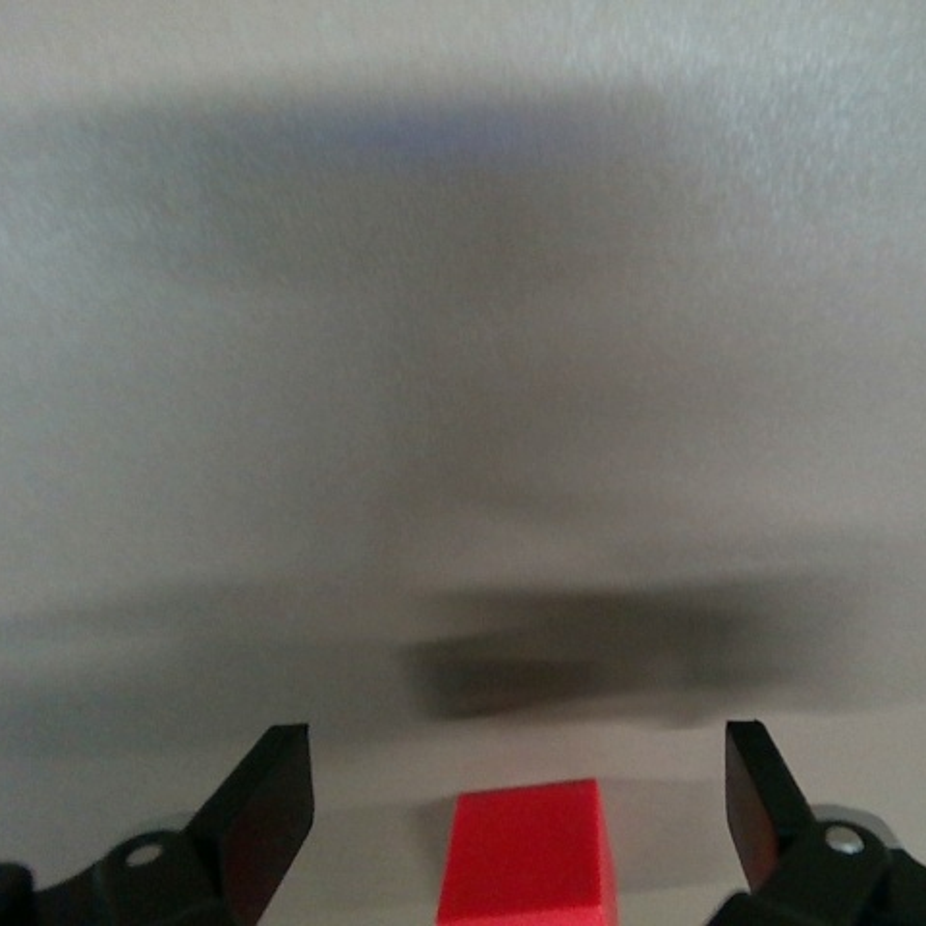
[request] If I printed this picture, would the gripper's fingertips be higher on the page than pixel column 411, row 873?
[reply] yes
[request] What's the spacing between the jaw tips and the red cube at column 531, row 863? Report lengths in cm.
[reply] 2.8
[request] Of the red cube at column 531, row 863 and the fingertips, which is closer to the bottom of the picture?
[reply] the red cube at column 531, row 863
